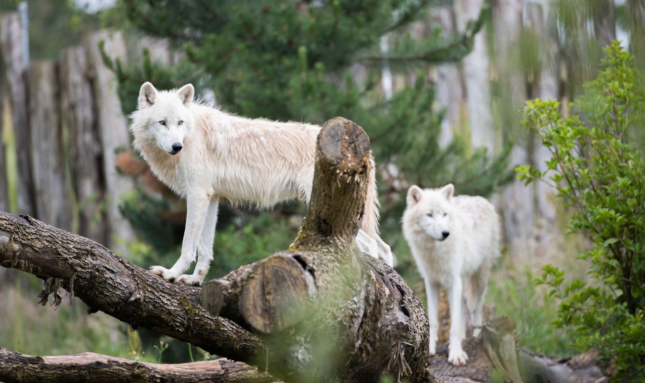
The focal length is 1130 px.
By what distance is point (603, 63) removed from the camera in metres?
6.31

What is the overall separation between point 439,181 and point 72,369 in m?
13.5

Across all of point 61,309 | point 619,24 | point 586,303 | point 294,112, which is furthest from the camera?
point 61,309

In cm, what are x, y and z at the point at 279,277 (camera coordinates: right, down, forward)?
(-22, 44, 579)

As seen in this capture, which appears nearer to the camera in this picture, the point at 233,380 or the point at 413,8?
the point at 233,380

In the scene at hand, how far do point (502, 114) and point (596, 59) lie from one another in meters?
0.47

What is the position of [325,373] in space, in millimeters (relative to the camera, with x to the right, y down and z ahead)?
(20, 1066, 6656)

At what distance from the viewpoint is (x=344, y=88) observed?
1944 cm

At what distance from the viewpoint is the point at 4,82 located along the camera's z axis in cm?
2769

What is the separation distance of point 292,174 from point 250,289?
13.2 ft

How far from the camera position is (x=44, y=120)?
1065 inches

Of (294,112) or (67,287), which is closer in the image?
(67,287)

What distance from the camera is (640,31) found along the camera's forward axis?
4254 mm

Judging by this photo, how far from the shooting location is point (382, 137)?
63.5 feet

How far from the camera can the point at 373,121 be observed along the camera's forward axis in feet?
62.3

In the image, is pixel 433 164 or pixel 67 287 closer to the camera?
pixel 67 287

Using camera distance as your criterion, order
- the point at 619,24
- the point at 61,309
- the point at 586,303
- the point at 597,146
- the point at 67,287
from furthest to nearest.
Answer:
1. the point at 61,309
2. the point at 586,303
3. the point at 597,146
4. the point at 67,287
5. the point at 619,24

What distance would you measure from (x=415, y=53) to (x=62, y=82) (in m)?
9.09

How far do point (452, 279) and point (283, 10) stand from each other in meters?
7.43

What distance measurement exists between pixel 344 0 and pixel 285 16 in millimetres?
1651

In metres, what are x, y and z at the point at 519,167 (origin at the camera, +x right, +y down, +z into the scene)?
(1.85, -0.23, 10.67)

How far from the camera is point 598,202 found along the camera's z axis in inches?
407

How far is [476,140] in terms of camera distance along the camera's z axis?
3391 centimetres
